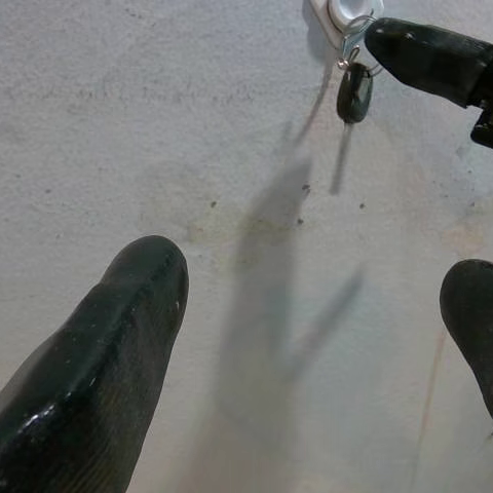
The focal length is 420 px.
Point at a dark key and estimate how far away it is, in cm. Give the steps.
Location: (353, 95)
Edges: (347, 123), (362, 65)
Apparent span = √((362 − 347)² + (123 − 65)²) = 60 px
Actual span ≈ 3.6 cm
Depth = focal length × actual span ÷ apparent span = 420 × 3.6 ÷ 60 = 25.2 cm
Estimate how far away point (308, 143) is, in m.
0.281
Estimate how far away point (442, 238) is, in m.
0.369
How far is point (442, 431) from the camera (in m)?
0.505
